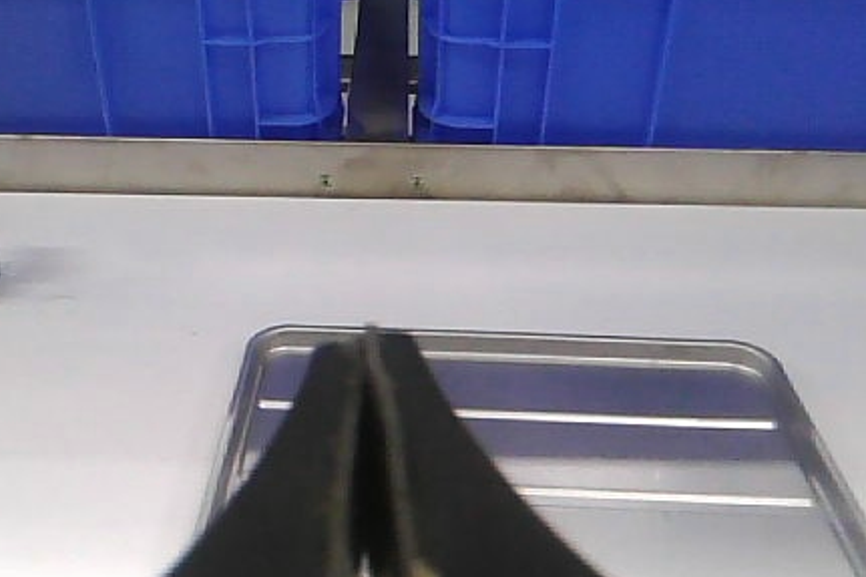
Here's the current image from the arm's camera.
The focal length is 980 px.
Q: Tell me whether the jaws would still fall short of the silver tray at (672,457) once pushed 50 cm along their axis.
A: no
Q: how far left or right do the fingers have to go to be in line with the silver tray
In cm, please.
A: right 12.2
